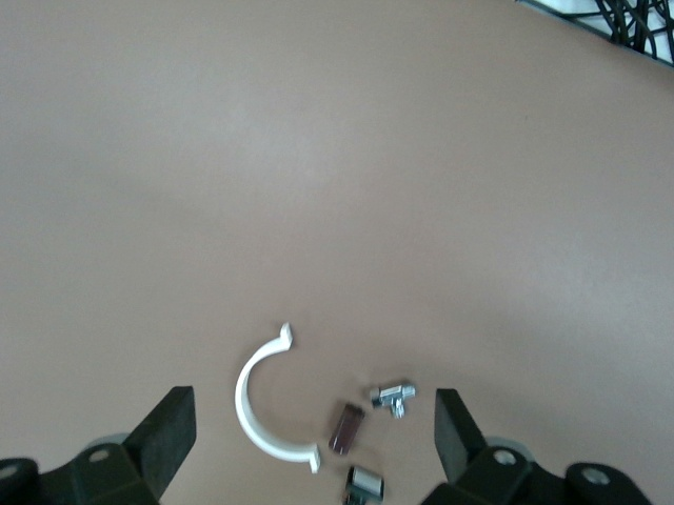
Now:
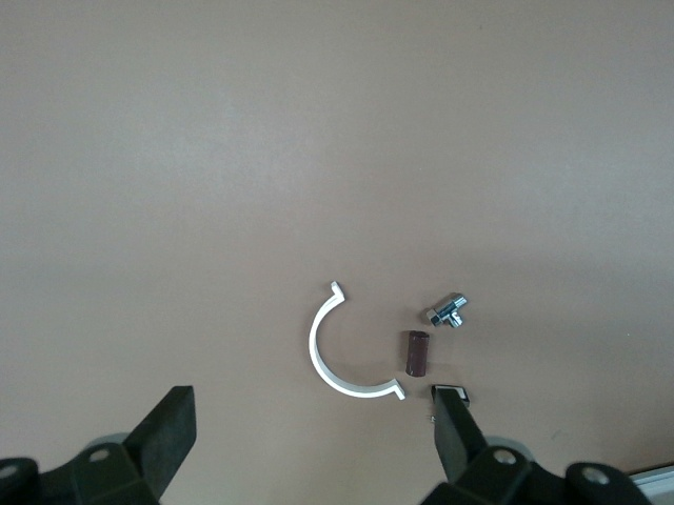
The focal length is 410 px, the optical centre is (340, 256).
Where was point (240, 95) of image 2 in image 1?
[257, 99]
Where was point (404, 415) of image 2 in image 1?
[311, 489]
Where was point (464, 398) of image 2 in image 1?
[380, 492]
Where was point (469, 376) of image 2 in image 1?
[393, 469]
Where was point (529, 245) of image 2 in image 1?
[501, 358]
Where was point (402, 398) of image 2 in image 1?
[315, 471]
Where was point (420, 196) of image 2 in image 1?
[406, 268]
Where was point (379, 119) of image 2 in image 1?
[391, 174]
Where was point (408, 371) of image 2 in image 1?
[331, 443]
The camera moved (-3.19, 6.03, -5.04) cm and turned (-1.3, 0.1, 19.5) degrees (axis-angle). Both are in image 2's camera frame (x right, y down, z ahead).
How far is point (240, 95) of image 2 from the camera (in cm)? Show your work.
Same point in image 1: (257, 99)
Lens distortion: small
Corrected for the turn = (257, 99) rotated by (1.3, -0.1, -19.5) degrees = (206, 126)
Parallax in x = 206 - 240 = -34 px
Pixels from centre = 206 - 340 = -134 px
Depth = (focal length * move right - pixels from centre * move ahead) / parallax = (410 * (-3.19) - (-134) * (-5.04)) / (-34) = (-1307.9 - 675.36) / (-34) = -1983.26 / (-34) = 58.3 cm
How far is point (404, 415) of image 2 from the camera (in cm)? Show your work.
Same point in image 1: (311, 489)
Lens distortion: small
Corrected for the turn = (311, 489) rotated by (1.3, -0.1, -19.5) degrees = (388, 473)
Parallax in y = 473 - 415 = 58 px
Pixels from centre = 473 - 256 = 217 px
Depth = (focal length * move down - pixels from centre * move ahead) / parallax = (410 * 6.03 - 217 * (-5.04)) / 58 = (2472.3 - (-1093.68)) / 58 = 3565.98 / 58 = 61.5 cm
